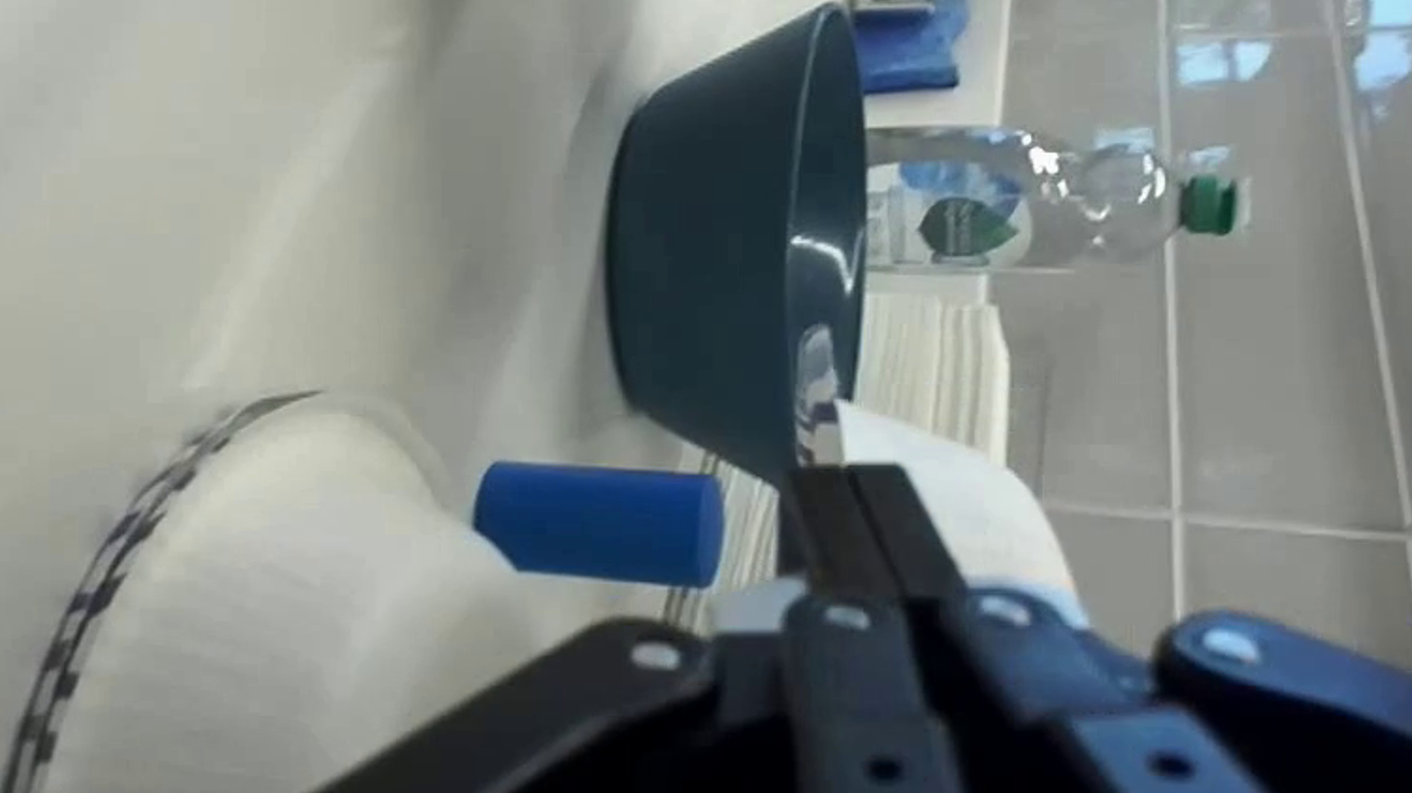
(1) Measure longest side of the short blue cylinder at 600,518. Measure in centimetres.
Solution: roughly 6.5 centimetres
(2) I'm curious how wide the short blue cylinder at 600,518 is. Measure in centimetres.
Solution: roughly 2.8 centimetres
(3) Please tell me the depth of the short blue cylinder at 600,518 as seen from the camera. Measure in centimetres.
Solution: roughly 35.1 centimetres
